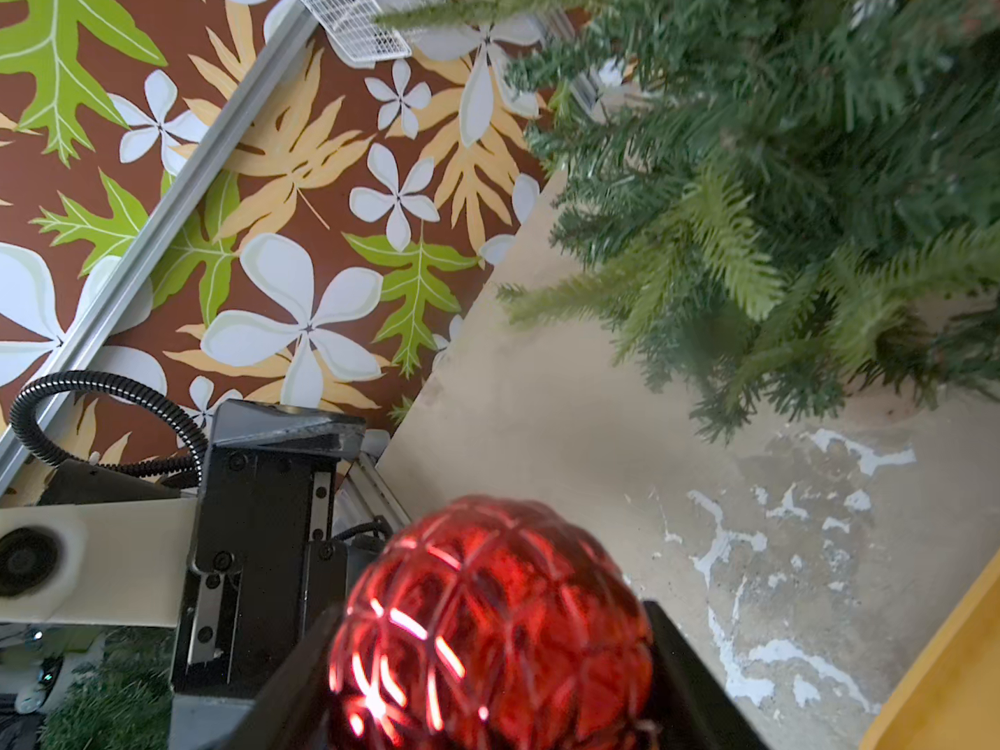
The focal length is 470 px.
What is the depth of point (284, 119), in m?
0.610
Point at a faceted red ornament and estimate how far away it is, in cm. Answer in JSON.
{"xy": [491, 650], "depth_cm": 6.4}
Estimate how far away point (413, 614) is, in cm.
6.8
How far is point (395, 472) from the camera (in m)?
0.729
